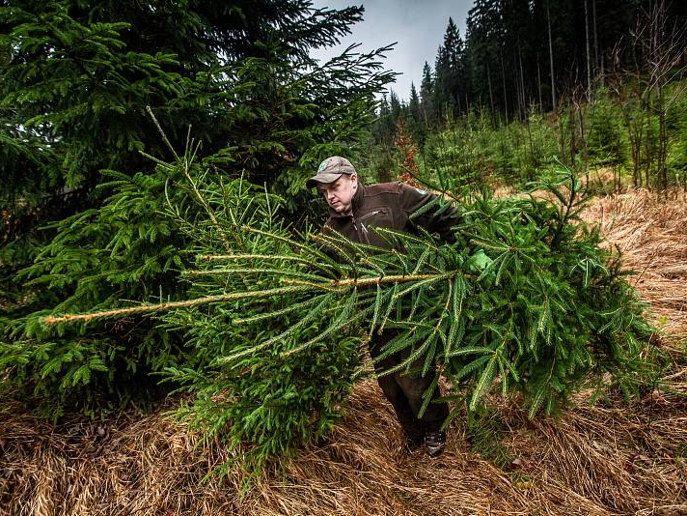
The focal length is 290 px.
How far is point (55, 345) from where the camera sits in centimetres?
216

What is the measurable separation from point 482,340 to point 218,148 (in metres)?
3.35

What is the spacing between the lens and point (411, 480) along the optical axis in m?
2.21

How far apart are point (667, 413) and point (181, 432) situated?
374cm

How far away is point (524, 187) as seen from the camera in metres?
1.45

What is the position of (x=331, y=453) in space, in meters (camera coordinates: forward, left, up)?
(2.33, 0.10, -1.58)

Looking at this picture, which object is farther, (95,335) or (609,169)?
(609,169)

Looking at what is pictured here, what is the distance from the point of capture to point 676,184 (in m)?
5.02

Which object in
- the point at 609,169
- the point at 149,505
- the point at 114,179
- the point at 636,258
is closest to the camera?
the point at 149,505

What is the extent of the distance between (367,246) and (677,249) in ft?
15.7

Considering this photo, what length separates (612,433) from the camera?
211 centimetres

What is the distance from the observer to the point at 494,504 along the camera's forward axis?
78.2 inches

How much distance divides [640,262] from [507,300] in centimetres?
381

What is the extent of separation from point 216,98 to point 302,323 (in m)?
2.73

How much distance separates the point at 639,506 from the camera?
1.78 meters

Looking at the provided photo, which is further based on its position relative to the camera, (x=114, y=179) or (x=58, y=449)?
(x=114, y=179)

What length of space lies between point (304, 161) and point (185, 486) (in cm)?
305

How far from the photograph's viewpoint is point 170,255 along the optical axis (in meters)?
2.47

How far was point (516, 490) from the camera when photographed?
6.65ft

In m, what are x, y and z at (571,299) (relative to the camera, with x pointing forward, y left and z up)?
(1.50, -1.18, -0.21)

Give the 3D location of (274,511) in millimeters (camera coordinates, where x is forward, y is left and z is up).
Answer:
(1985, 477, -1745)

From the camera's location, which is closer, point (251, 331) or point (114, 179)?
point (251, 331)

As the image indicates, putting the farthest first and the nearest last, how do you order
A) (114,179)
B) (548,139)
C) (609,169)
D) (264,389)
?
(548,139)
(609,169)
(114,179)
(264,389)
